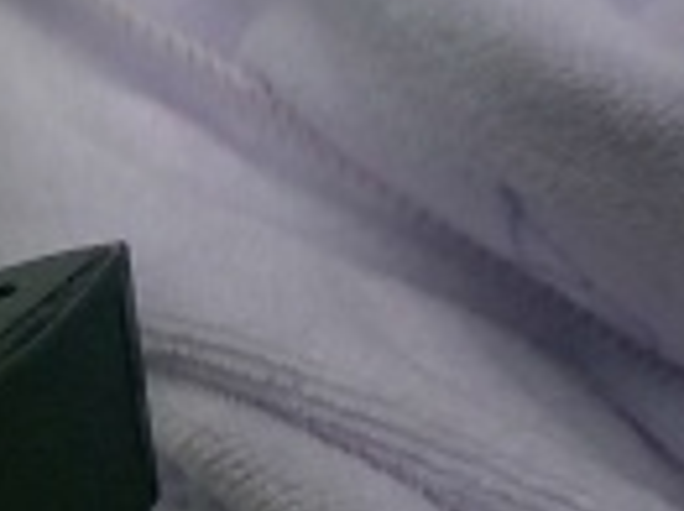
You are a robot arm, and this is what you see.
Q: Kindly provide the distance between the surface at (253, 477) and the surface at (274, 153). [millimetres] Answer in JSON.
A: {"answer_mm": 32}
Q: If I'm looking through this camera, how far away is the surface at (54, 216) (millimetres)? Answer in JSON.
A: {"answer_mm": 112}
Q: Need depth of the surface at (268, 169) from the camera. [millimetres] Answer in JSON.
A: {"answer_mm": 118}
